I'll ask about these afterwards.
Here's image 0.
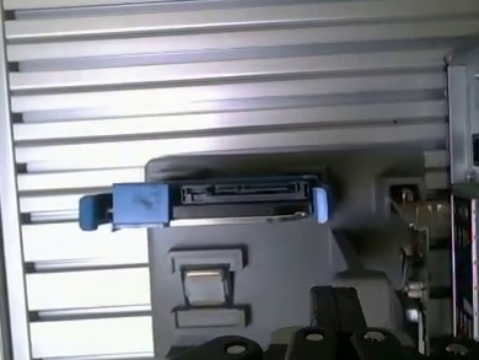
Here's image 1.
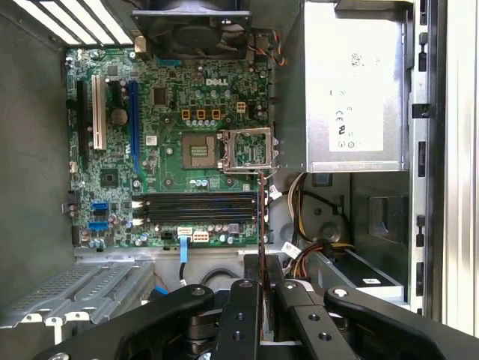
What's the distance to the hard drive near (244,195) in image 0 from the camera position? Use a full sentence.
The z-distance from the camera to the hard drive near (244,195) in image 0 is 230mm.

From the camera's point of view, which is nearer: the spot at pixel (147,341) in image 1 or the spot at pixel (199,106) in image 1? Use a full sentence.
Looking at the spot at pixel (147,341) in image 1 and the spot at pixel (199,106) in image 1, what sits nearer the lens is the spot at pixel (147,341) in image 1.

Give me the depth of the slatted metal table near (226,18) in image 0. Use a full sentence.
The slatted metal table near (226,18) in image 0 lies at roughly 378mm from the camera.

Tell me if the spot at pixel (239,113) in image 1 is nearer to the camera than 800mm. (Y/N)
Y

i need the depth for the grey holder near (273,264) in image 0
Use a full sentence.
The depth of the grey holder near (273,264) in image 0 is 379mm.

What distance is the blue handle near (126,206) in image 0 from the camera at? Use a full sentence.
Along the camera's viewing axis, the blue handle near (126,206) in image 0 is 231mm out.

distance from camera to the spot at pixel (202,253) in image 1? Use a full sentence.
Relative to the camera, the spot at pixel (202,253) in image 1 sits at a depth of 386mm.

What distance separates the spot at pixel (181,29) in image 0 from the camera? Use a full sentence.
The spot at pixel (181,29) in image 0 has a depth from the camera of 382mm.

